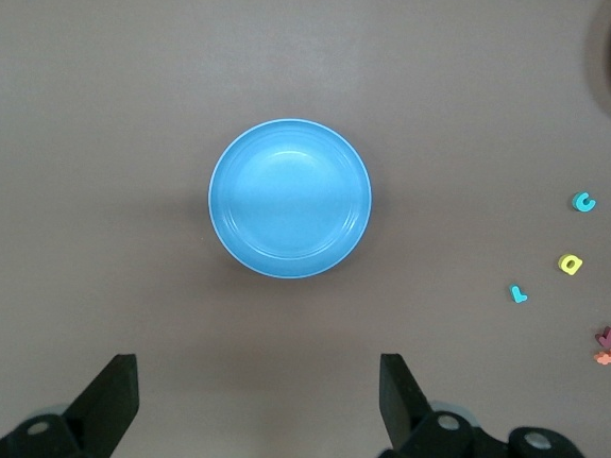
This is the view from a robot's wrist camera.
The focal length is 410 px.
Question: To get the tool pointing straight at the blue plate located at 290,198, which way do I go and by how much?
Answer: 0.015m right, 0.043m up.

Question: Forward distance along the gripper's pointing direction, fingertips to the blue plate located at 290,198?
Answer: Around 0.361m.

